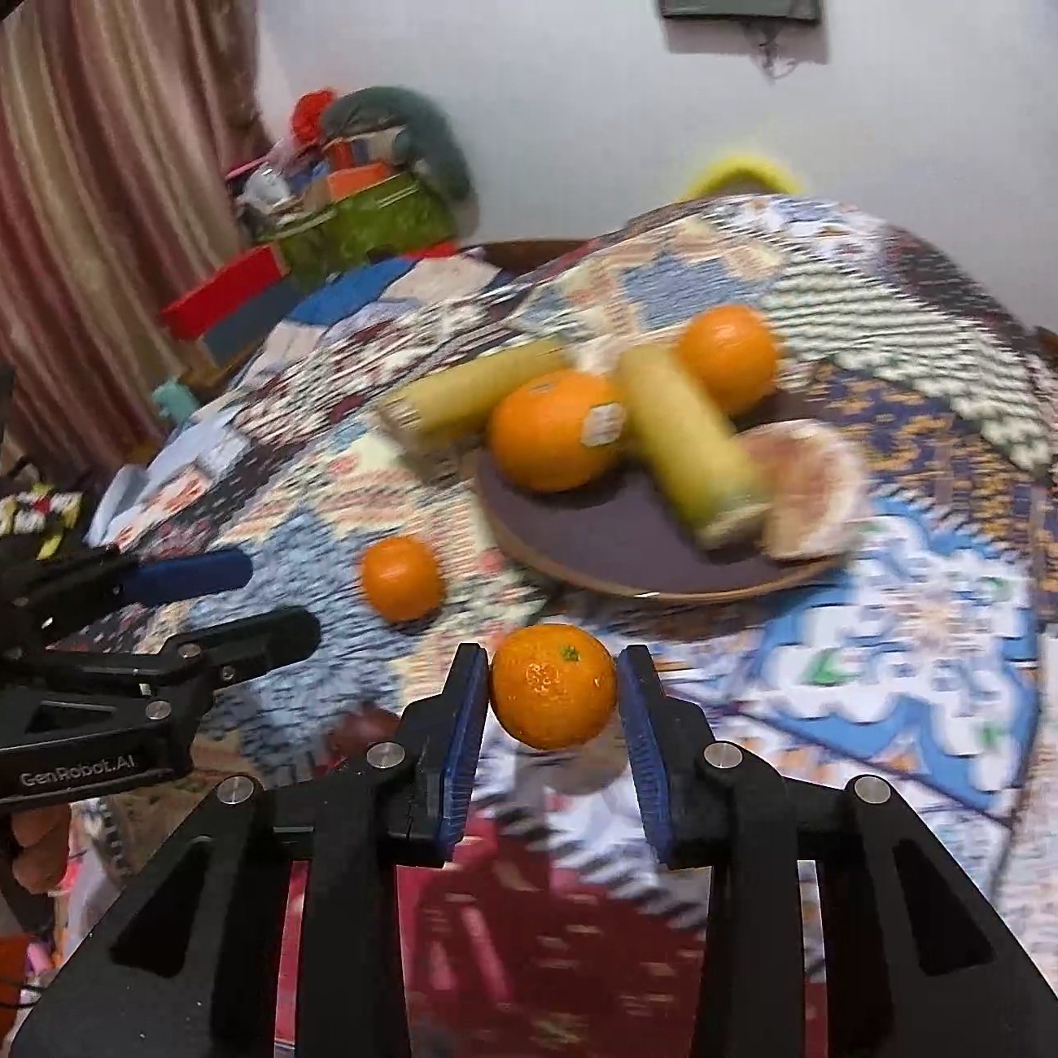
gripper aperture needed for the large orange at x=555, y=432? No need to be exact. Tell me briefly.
0.06 m, roughly.
